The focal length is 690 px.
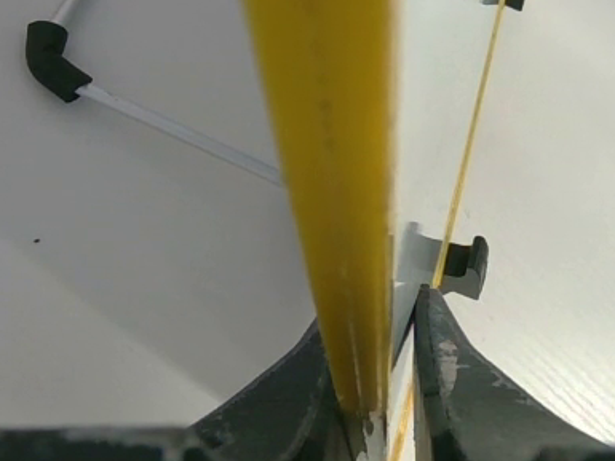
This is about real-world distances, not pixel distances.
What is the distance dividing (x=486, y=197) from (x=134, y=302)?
6.31 inches

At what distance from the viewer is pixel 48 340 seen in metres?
0.204

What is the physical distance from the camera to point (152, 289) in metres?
0.222

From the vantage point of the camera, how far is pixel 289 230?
0.251 m

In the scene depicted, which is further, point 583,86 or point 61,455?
point 583,86

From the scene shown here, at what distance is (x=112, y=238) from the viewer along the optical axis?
0.220 m

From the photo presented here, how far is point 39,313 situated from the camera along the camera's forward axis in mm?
205

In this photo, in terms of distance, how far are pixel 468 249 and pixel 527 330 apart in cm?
5.9

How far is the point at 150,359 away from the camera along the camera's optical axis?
21.6 cm

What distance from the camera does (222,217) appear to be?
239 millimetres

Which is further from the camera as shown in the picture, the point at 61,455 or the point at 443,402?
the point at 443,402

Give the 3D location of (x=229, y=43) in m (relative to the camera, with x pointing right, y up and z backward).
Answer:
(-0.028, 0.069, -0.258)

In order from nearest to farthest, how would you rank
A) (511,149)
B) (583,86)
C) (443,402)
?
(443,402)
(511,149)
(583,86)

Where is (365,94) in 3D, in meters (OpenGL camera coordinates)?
(0.004, 0.010, -0.050)

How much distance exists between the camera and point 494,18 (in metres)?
0.339

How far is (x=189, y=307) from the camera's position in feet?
0.741

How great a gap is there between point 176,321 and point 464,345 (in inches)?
5.22

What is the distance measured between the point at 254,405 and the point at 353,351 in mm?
15

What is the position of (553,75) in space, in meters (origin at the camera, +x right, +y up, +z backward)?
(0.129, 0.081, -0.348)

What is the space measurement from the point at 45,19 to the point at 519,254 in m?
0.208

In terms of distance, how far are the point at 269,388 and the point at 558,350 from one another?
0.789 ft

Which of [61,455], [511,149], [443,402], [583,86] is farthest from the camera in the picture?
[583,86]

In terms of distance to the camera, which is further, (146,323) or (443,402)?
(146,323)
